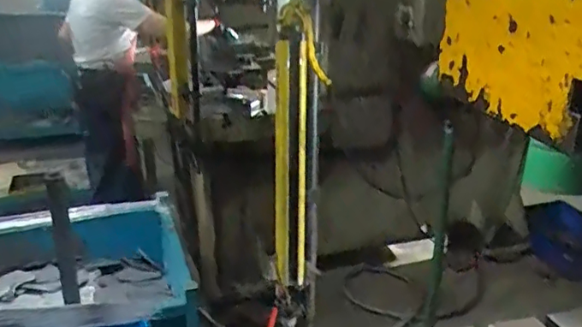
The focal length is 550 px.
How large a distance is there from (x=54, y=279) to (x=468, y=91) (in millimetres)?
1642

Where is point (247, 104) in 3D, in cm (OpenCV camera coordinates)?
(-13.3, -18.0, 170.3)

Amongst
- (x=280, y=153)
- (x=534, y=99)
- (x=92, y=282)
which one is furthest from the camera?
(x=92, y=282)

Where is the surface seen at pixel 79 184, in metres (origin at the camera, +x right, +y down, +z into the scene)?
(-0.956, 0.095, 2.499)

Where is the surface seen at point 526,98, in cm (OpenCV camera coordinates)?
(13.5, -3.7, 31.7)

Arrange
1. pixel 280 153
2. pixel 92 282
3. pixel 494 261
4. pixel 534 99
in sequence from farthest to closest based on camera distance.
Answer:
pixel 494 261 > pixel 92 282 > pixel 280 153 > pixel 534 99

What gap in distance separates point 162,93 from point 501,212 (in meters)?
1.43

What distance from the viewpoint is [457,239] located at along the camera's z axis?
2286 millimetres

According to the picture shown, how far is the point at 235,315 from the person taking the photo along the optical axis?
2.02m

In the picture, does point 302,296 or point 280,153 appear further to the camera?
point 302,296

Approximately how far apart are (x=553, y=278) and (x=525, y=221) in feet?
0.93

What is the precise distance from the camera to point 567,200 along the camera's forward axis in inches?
95.41

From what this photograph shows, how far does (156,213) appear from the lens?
6.163ft

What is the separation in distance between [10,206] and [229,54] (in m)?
1.04

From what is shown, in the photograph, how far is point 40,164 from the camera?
8.748ft

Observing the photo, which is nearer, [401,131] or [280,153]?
[280,153]

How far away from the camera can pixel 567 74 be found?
11.13 inches

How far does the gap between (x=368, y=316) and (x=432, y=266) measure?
1.022ft

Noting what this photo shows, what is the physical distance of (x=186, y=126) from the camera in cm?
171.2

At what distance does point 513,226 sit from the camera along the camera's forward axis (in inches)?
92.81

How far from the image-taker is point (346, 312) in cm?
211.7

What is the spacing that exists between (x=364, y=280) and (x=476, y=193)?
0.55 meters

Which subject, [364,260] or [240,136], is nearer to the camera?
[240,136]
